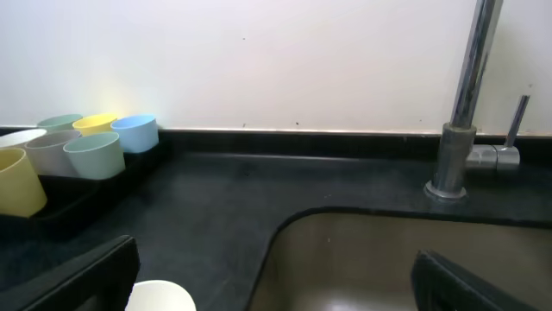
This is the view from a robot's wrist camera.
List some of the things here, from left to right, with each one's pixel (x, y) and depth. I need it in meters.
white cup: [16, 139], 0.467 m
yellow cup: [21, 193], 0.375 m
gray cup: [47, 155], 0.425 m
light green cup: [64, 122], 0.555 m
black tray: [72, 205], 0.356 m
yellow cup: [92, 124], 0.535 m
light green cup: [97, 156], 0.406 m
blue cup: [136, 133], 0.480 m
sink: [326, 261], 0.306 m
metal faucet: [458, 136], 0.338 m

